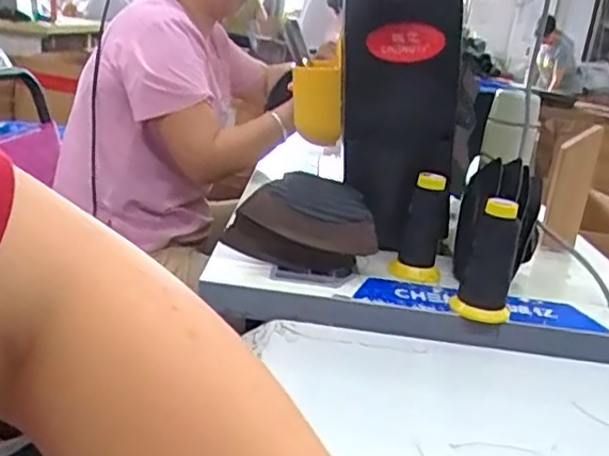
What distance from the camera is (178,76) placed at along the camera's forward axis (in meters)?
1.064

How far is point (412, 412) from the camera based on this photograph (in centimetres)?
53.5

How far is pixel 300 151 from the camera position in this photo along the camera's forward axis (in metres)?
1.235

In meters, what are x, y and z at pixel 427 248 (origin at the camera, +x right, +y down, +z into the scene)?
(0.149, 0.025, 0.825)

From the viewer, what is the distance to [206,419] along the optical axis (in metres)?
0.214

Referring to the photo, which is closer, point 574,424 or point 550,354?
point 574,424

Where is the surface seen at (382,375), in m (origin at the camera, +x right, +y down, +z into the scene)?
(0.067, 0.127, 0.585)

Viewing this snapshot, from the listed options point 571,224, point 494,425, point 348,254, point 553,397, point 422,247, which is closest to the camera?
point 494,425

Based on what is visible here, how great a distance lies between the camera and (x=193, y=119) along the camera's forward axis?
1.089m

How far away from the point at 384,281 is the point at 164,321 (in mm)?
528

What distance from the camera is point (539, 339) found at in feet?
2.229

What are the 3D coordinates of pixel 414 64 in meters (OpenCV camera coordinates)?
(0.129, -0.192, 0.799)

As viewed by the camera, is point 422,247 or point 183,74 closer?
point 422,247

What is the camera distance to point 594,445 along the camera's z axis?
0.526 metres

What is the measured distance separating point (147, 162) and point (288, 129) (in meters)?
0.236

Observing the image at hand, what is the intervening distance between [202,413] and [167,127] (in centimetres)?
92.7

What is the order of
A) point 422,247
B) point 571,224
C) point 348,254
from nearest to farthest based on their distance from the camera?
1. point 348,254
2. point 422,247
3. point 571,224

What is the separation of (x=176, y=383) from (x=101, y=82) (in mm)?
927

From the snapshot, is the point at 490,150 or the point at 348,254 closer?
the point at 348,254

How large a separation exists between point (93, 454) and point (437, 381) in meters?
0.405

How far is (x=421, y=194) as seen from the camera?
2.553ft

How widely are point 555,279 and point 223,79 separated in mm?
690

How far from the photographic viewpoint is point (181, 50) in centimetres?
104.2
